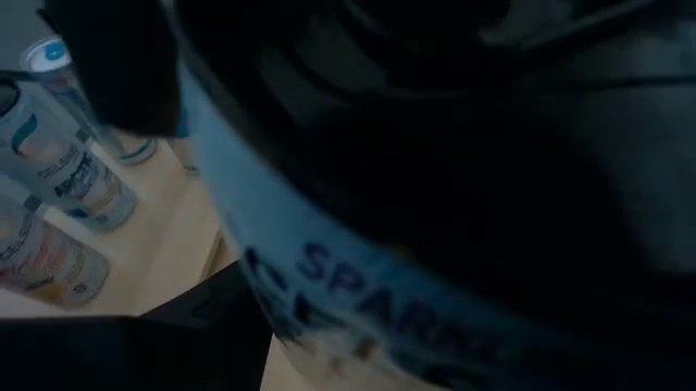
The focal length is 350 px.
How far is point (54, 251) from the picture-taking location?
0.908 feet

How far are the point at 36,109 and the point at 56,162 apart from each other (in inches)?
1.68

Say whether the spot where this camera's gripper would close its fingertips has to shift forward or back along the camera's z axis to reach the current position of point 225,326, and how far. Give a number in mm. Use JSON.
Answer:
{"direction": "back", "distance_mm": 51}

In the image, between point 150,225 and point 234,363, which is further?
point 150,225

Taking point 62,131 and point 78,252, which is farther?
point 78,252

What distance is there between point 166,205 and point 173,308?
36.2 cm

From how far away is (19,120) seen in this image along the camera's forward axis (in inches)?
9.75

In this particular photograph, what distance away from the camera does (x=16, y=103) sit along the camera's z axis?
248 mm

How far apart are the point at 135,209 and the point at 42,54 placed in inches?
6.29

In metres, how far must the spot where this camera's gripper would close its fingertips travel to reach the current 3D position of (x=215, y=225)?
0.300

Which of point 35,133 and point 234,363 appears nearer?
point 234,363

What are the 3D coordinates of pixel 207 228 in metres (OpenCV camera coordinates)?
(-0.149, 0.031, 0.366)

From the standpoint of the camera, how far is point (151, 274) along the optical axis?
34.0cm

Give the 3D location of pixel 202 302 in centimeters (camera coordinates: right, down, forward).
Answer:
(-2.7, 1.9, 6.3)

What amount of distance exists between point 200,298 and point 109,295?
0.339 metres

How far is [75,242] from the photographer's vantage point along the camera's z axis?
1.000 feet

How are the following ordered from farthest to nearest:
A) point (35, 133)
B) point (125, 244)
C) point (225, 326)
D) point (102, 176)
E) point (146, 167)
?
point (146, 167) > point (125, 244) > point (102, 176) > point (35, 133) > point (225, 326)

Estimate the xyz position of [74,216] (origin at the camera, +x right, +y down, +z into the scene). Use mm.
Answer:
(-262, 17, 331)

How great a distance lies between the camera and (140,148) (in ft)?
1.321

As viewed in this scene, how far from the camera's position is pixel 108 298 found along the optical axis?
328mm

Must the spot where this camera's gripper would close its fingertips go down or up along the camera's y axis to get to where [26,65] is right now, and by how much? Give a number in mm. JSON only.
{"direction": "up", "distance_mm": 133}

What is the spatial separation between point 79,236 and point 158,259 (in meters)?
0.095

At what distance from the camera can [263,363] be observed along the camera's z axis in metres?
0.087

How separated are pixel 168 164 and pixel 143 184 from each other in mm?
35

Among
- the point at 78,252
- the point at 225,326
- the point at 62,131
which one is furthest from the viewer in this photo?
the point at 78,252

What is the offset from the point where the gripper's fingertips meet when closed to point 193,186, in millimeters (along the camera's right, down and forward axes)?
(-187, -33, 285)

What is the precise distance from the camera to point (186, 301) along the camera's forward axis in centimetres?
6.4
